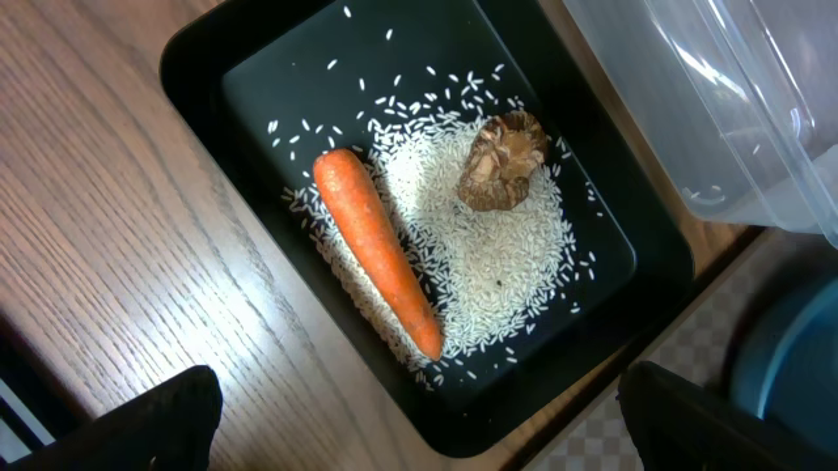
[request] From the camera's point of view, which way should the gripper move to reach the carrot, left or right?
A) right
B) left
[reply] B
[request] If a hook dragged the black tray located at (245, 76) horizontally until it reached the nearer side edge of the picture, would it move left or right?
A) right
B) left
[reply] B
